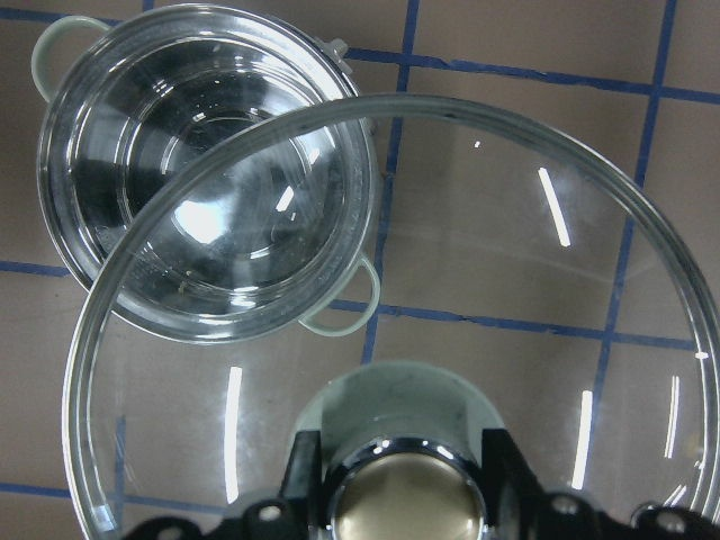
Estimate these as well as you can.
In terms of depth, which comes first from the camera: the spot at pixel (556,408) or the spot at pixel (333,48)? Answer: Of the spot at pixel (556,408) and the spot at pixel (333,48), the lower depth value goes to the spot at pixel (333,48).
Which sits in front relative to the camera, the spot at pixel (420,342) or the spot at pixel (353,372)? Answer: Of the spot at pixel (420,342) and the spot at pixel (353,372), the shallower in depth is the spot at pixel (353,372).
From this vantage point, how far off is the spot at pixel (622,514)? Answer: The z-distance from the camera to the spot at pixel (622,514) is 546 millimetres.
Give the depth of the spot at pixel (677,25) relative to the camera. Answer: In camera coordinates, the spot at pixel (677,25) has a depth of 479 millimetres.
